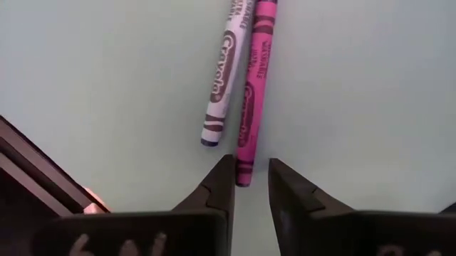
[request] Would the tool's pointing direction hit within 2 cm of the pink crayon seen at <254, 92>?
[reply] No.
